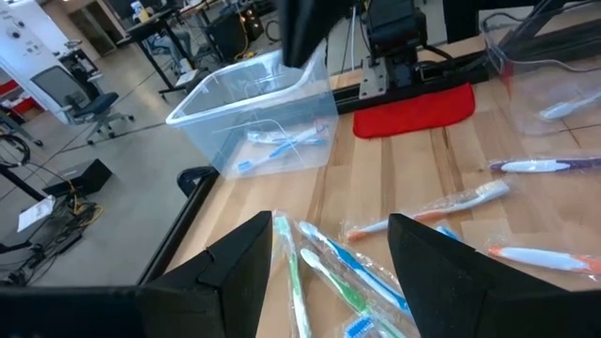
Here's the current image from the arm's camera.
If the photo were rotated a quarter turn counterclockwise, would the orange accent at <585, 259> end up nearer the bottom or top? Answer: Top.
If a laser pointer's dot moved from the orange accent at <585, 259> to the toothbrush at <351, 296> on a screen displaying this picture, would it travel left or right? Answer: Left.
